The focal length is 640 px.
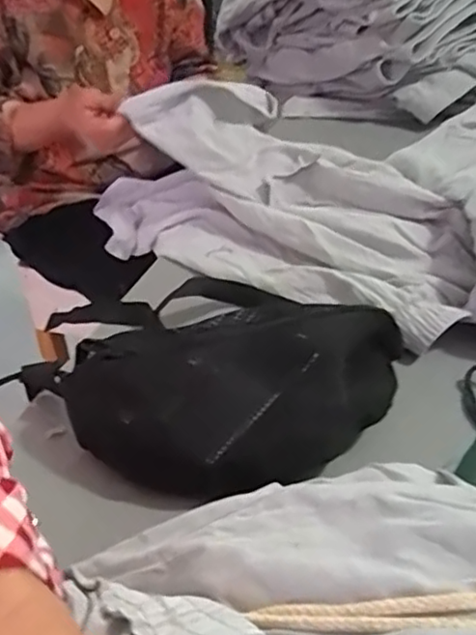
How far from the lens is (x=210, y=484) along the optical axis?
0.432 meters

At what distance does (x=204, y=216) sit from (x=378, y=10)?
1.358 ft

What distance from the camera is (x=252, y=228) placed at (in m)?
0.724

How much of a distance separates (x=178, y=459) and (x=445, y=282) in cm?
32.1

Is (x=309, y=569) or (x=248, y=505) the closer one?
(x=309, y=569)

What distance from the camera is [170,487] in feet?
1.451

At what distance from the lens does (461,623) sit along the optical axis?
11.14 inches

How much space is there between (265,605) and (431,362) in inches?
12.34

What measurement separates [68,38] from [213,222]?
0.358 metres

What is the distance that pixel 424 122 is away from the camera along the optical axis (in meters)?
0.979

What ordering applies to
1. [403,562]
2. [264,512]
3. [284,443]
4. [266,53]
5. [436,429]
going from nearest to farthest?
1. [403,562]
2. [264,512]
3. [284,443]
4. [436,429]
5. [266,53]

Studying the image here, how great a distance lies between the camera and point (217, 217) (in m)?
0.761

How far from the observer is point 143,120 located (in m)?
0.757

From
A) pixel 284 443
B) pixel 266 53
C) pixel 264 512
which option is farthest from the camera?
pixel 266 53

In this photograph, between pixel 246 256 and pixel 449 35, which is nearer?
pixel 246 256

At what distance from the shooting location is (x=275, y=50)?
1.108 meters

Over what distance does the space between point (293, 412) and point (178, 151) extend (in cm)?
40.7

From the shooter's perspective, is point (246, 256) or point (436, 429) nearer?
point (436, 429)

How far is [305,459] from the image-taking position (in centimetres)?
44.1

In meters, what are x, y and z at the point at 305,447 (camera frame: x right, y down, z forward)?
(0.047, 0.091, 0.444)

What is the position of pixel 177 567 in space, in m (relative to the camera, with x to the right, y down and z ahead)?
(-0.034, 0.142, 0.358)

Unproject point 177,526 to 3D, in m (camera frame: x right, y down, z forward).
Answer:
(-0.037, 0.126, 0.384)

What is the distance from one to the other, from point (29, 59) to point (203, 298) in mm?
497
